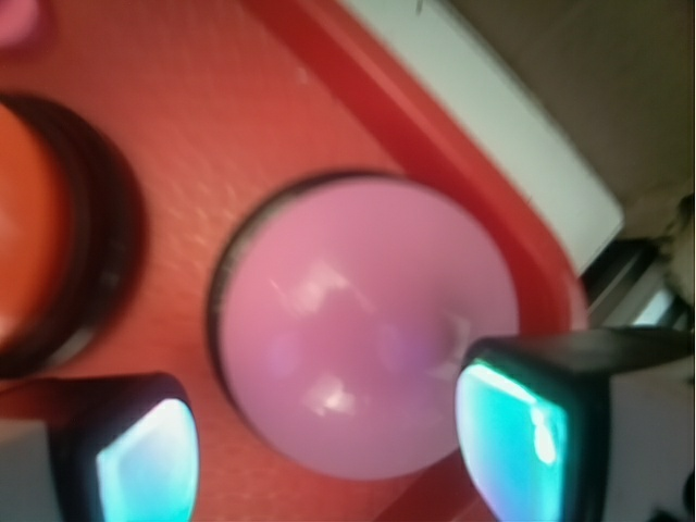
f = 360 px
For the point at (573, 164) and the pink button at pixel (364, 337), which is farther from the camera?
The point at (573, 164) is deeper.
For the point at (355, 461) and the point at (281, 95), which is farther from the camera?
The point at (281, 95) is deeper.
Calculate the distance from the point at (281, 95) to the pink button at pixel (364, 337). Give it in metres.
It comes to 0.085 m.
